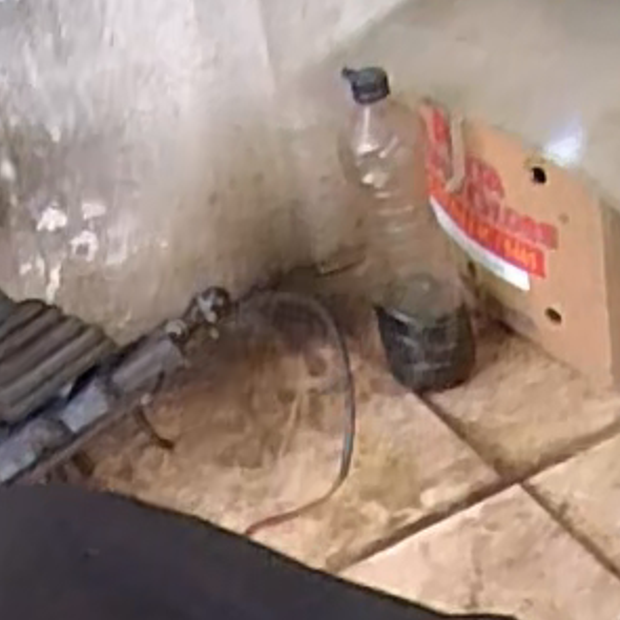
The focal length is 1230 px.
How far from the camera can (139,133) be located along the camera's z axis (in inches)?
47.06

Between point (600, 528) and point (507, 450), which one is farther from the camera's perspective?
point (507, 450)

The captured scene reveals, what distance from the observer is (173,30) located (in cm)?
117.0

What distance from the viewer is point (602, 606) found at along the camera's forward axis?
907mm

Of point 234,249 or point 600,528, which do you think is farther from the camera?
point 234,249

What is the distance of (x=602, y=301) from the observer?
3.482 feet

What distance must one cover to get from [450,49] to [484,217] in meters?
0.16

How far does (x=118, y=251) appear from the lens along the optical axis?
123.3cm

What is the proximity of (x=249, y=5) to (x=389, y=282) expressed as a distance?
13.18 inches

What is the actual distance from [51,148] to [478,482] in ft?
1.66

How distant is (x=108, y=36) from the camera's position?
1121mm

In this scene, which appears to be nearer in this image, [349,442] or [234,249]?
[349,442]

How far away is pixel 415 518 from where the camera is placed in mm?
1017

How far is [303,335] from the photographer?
1.22 m

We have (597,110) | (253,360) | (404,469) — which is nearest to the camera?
(597,110)

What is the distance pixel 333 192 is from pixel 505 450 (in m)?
0.34

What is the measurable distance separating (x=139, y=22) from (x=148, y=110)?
8.6cm

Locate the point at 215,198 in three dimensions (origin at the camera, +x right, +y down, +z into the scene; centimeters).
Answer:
(-9.5, -11.2, 123.9)

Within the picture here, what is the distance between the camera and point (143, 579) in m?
0.45

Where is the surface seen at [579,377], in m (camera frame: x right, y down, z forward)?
(0.247, 0.062, 1.117)

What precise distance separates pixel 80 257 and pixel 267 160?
210 mm

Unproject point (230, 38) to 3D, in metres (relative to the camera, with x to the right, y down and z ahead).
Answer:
(-0.079, -0.267, 1.201)

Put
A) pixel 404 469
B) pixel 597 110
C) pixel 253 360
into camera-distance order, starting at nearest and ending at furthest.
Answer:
pixel 597 110 < pixel 404 469 < pixel 253 360
